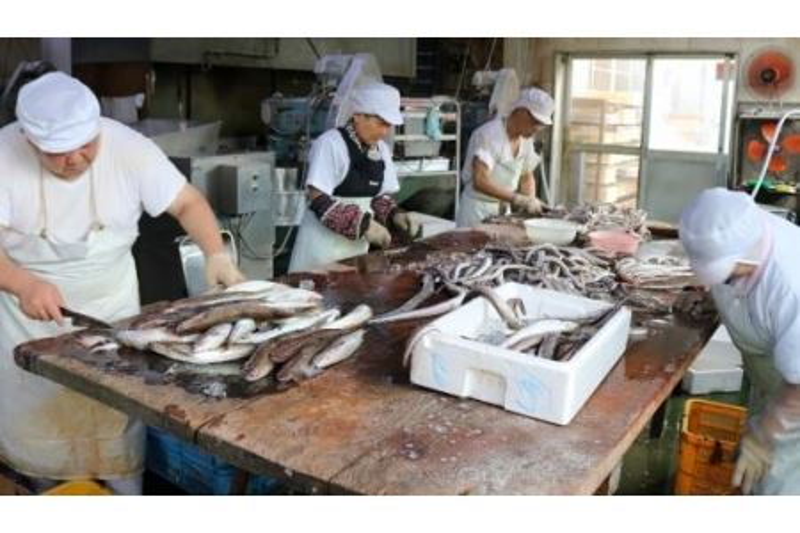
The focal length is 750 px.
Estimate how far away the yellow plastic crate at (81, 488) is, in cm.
239.7
